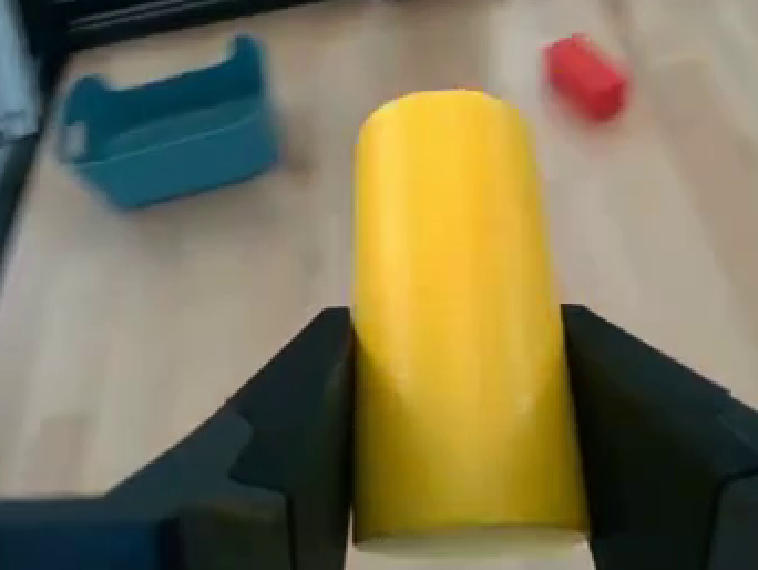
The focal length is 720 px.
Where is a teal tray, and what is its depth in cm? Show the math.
Pixel: (189, 147)
Edge pixels: (60, 156), (266, 102)
Span in the image = √((266 - 60)² + (156 - 102)²) = 213 px
Actual span ≈ 15.1 cm
Depth = focal length × actual span / span in the image = 720 × 15.1 / 213 = 51.0 cm
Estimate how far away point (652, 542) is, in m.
0.074
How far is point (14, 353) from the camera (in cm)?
45.7
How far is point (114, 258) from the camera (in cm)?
49.3
